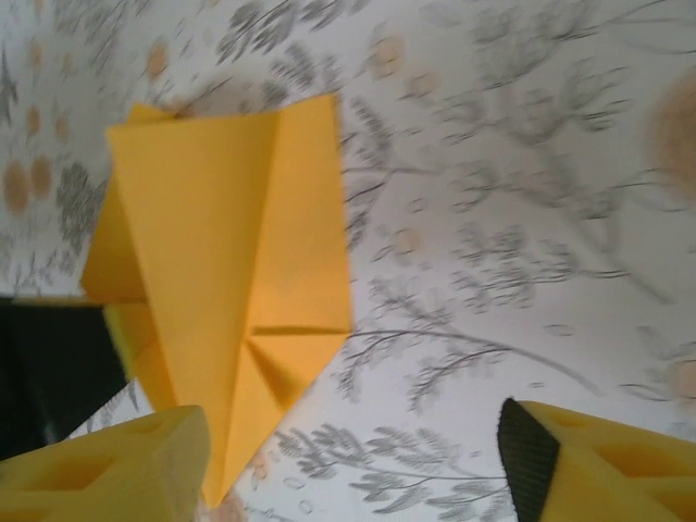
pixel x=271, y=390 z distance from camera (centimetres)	19.0
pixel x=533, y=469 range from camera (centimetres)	7.8
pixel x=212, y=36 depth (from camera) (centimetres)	19.8
